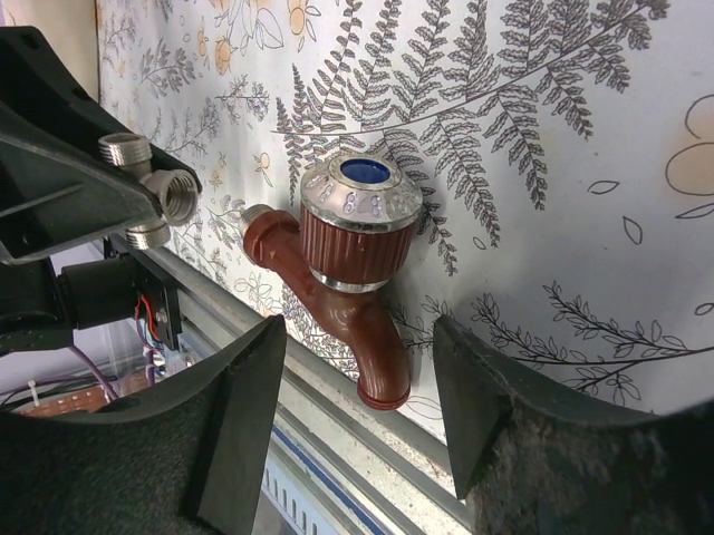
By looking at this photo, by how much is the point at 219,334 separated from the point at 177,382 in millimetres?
237

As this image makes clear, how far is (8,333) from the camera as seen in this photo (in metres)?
0.342

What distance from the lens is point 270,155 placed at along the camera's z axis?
8.43 inches

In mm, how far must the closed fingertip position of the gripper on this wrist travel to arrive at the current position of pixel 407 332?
25

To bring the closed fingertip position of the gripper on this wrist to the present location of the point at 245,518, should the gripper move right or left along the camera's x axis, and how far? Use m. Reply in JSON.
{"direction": "left", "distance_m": 0.026}

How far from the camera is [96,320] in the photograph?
40.7cm

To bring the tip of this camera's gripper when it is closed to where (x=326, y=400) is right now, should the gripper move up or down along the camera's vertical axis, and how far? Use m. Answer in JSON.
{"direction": "down", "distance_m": 0.047}

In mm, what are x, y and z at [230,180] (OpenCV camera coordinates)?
(-76, -54, 253)

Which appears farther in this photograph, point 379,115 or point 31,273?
point 31,273

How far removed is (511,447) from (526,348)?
6.2 cm

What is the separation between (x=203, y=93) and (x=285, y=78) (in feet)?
0.297

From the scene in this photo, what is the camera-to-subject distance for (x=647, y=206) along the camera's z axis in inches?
3.83

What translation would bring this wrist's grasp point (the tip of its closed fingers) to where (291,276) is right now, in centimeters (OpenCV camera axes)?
(-2.8, -1.7, 3.0)

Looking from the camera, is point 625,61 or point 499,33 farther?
point 499,33

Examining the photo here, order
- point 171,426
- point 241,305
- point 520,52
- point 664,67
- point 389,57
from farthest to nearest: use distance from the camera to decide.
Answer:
point 241,305
point 389,57
point 520,52
point 664,67
point 171,426

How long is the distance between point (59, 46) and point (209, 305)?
286 mm

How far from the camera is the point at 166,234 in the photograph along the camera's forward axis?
0.209 m

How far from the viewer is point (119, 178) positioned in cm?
18.4

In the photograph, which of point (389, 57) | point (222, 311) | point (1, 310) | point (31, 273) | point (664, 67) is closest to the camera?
point (664, 67)

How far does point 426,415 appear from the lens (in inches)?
6.57

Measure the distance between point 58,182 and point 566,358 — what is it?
0.213 meters

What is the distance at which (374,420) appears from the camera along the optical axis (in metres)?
0.193

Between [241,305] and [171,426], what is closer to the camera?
[171,426]

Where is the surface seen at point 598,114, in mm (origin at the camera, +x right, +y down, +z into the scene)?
(56, -37, 101)

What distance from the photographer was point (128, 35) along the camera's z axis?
0.338 m

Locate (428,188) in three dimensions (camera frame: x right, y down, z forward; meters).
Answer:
(0.022, -0.028, 0.144)
